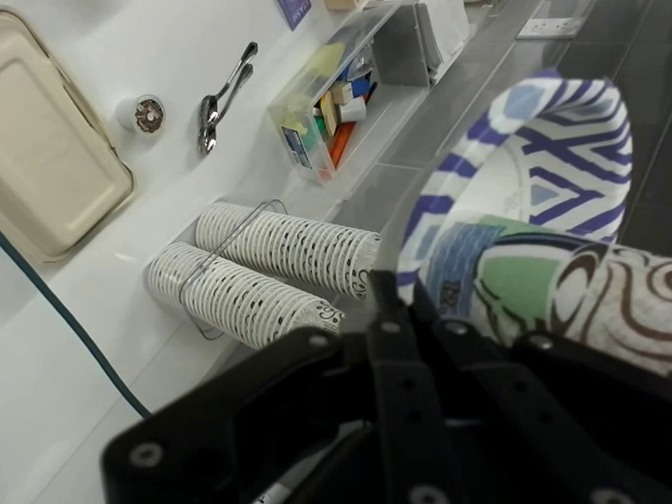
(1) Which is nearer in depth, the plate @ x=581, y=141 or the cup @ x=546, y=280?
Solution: The cup
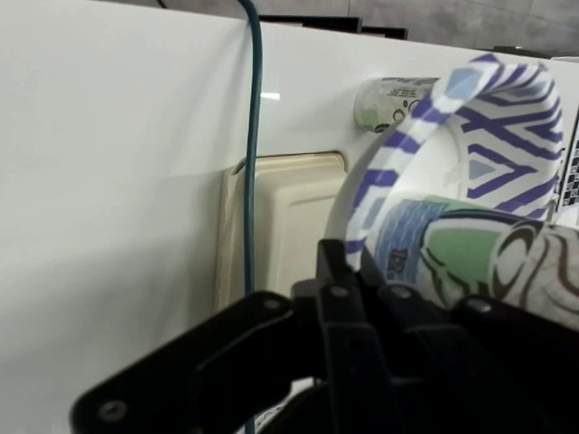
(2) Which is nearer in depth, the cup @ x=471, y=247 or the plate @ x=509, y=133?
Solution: The cup
